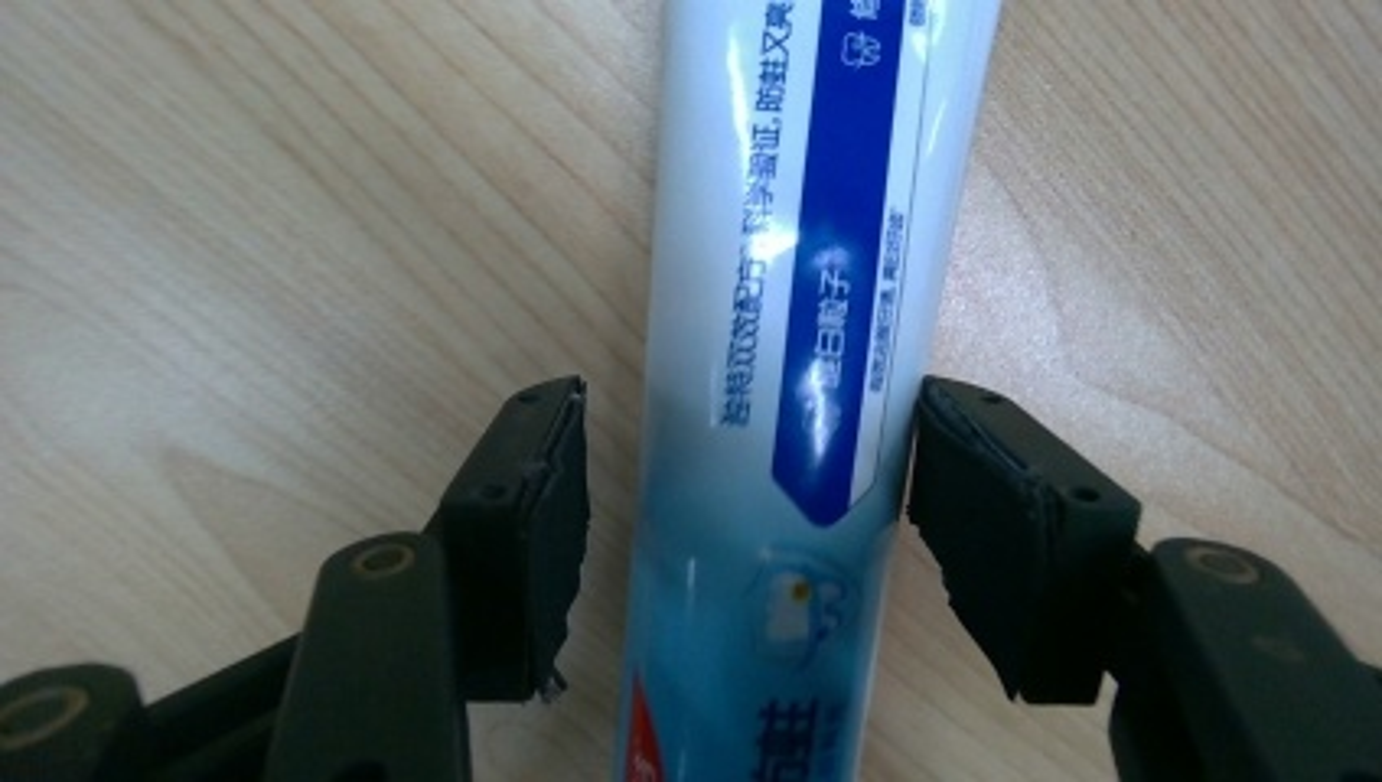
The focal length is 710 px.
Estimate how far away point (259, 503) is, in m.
0.128
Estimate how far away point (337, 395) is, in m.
0.125
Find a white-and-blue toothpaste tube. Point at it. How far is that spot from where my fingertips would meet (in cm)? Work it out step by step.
Where the fingertips would meet: at (745, 431), depth ≈ 11.2 cm
White-and-blue toothpaste tube: at (823, 89), depth ≈ 7.5 cm
Ahead = object depth - fingertip depth = 7.5 - 11.2 = -3.7 cm
Right of the fingertips ≈ 0.5 cm
Down from the fingertips ≈ -3.9 cm
Distance = sqrt(ahead^2 + right^2 + down^2) = sqrt((-3.7)^2 + 0.5^2 + (-3.9)^2) = 5.4 cm
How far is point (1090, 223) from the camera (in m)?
0.117
